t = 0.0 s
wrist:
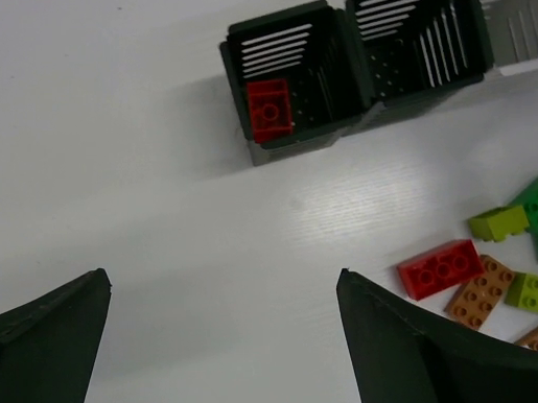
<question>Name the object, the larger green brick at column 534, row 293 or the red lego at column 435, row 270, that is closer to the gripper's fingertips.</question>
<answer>red lego</answer>
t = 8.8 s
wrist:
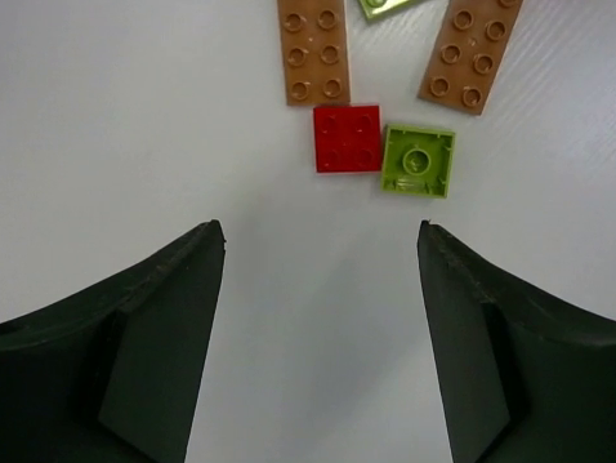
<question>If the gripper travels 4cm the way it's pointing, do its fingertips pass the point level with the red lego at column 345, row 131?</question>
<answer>No.</answer>
